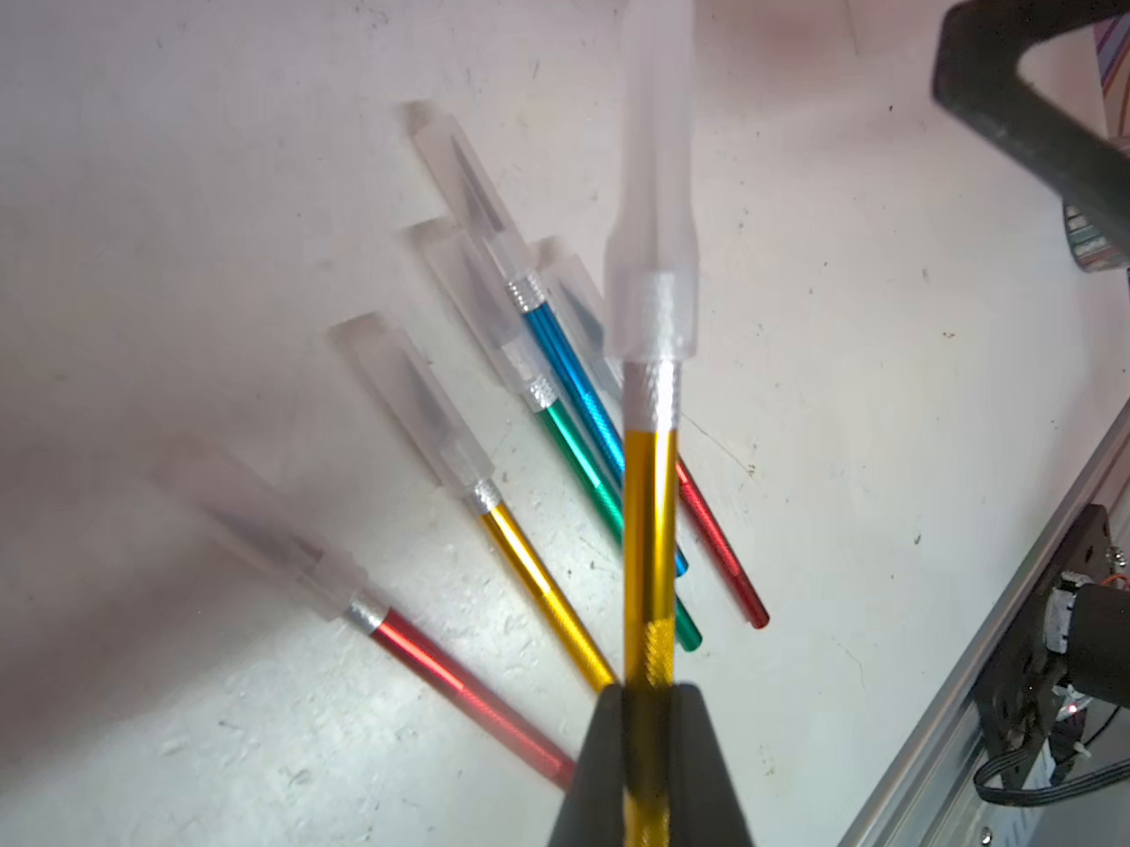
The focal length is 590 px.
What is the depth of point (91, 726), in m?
0.110
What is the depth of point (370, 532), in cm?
13.9
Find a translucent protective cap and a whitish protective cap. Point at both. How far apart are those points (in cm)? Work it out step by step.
Translucent protective cap: pixel (373, 342), depth ≈ 14.0 cm
Whitish protective cap: pixel (250, 522), depth ≈ 12.5 cm
Difference in the image plane ≈ 4.1 cm
Depth difference = 14.0 − 12.5 = 1.5 cm
Straight-line distance = √(difference in the image plane² + depth difference²) = √(4.1² + 1.5²) = 4.4 cm
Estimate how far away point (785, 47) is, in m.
0.232
